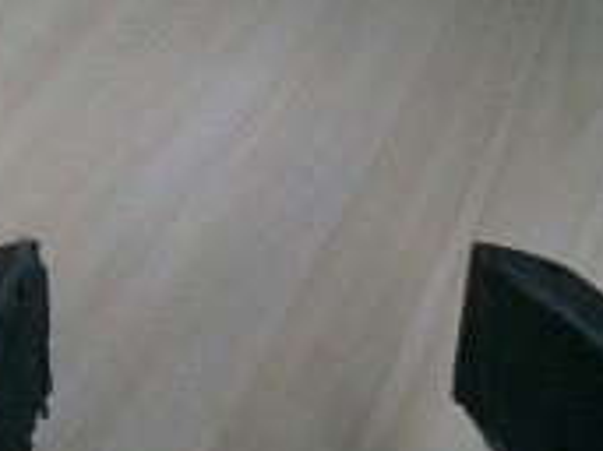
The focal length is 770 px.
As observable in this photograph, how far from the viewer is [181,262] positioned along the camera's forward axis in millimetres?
166

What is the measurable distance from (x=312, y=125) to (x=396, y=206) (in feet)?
0.096

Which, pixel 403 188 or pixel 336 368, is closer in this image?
pixel 336 368

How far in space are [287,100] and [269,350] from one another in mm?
66

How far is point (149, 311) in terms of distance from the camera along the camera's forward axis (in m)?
0.159

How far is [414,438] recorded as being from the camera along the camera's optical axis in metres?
0.149

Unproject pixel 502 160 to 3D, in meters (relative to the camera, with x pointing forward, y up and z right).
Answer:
(0.184, 0.015, 0.045)

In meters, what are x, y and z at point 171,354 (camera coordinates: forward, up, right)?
(0.154, -0.026, -0.027)

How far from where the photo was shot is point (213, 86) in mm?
193

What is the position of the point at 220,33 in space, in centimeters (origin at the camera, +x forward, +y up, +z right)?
(20.2, 5.1, -2.2)

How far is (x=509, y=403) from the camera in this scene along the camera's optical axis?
3.70 inches

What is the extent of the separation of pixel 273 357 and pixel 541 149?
0.081m

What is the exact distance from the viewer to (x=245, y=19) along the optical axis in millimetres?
205

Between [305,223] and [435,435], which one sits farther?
[305,223]

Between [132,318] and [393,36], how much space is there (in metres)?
0.100

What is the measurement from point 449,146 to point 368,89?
0.025m

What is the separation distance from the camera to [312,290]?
0.164 meters

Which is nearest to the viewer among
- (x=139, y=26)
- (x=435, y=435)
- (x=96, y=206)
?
(x=435, y=435)

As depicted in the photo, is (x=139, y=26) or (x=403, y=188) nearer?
(x=403, y=188)

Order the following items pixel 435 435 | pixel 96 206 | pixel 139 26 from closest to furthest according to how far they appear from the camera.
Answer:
pixel 435 435 < pixel 96 206 < pixel 139 26

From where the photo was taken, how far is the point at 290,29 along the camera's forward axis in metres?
0.204

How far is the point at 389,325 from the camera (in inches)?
6.34
